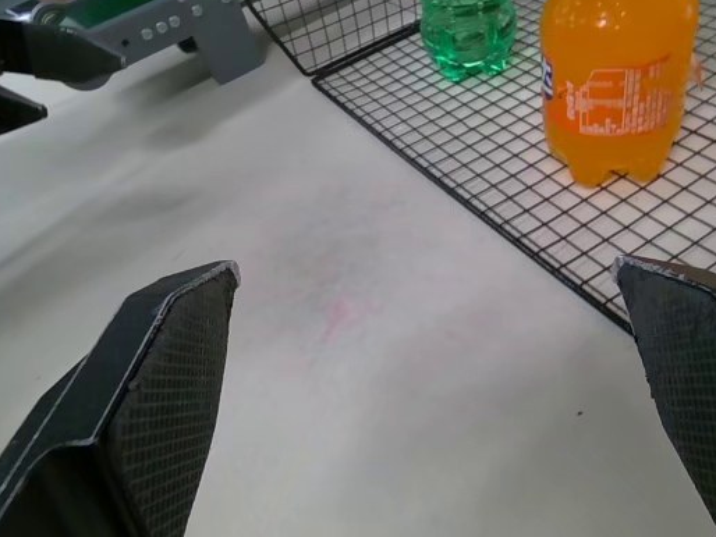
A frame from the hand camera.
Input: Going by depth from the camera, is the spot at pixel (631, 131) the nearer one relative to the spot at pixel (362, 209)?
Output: yes
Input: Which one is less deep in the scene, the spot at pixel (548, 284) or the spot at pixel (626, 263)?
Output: the spot at pixel (626, 263)
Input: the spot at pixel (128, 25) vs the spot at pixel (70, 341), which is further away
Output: the spot at pixel (128, 25)
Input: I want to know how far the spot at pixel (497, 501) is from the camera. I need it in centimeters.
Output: approx. 17.3 cm
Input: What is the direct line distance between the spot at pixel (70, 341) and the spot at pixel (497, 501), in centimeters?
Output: approx. 21.3 cm
